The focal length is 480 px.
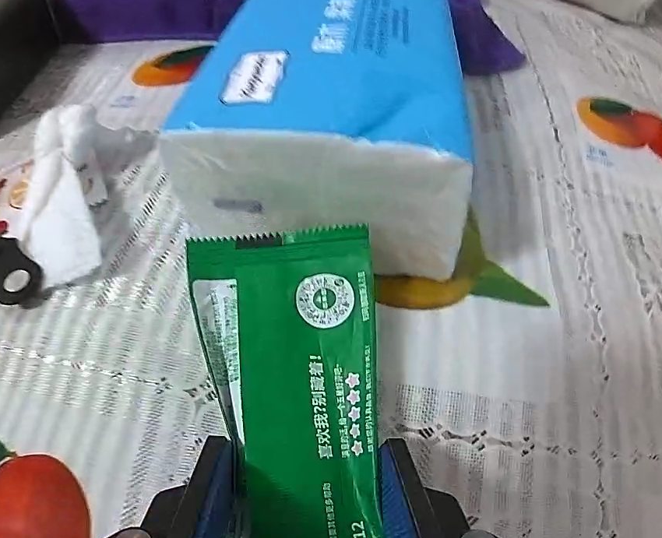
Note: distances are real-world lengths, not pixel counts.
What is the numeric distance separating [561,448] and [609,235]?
3.87 inches

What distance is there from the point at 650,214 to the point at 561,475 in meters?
0.14

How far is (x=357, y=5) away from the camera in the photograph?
0.536ft

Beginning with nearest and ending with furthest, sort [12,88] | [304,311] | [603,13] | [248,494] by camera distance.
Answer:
[248,494] → [304,311] → [12,88] → [603,13]

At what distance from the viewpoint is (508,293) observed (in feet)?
0.52

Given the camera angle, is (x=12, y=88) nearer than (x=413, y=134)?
No

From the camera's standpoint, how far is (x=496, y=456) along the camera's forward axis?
0.404 feet

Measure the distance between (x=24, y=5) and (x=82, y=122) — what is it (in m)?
0.15

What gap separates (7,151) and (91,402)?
170mm

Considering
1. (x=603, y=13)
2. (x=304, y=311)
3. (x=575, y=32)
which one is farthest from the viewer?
(x=603, y=13)

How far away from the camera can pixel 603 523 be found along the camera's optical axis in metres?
0.11

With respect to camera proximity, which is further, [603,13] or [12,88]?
[603,13]

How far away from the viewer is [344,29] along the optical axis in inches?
5.92

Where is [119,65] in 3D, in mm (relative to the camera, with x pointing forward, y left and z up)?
(257, 127, 129)

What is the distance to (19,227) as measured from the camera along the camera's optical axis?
172 mm

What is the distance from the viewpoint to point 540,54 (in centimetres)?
26.9

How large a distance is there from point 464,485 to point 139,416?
9.6 cm

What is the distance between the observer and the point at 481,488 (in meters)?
0.12

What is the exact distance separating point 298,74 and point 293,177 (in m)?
0.03

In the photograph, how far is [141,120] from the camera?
0.22 meters

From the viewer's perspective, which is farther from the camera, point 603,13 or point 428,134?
point 603,13

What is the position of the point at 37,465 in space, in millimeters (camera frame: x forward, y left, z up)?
(117, 90, -58)

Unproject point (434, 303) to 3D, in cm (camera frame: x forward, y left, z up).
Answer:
(15.4, -3.4, -1.1)
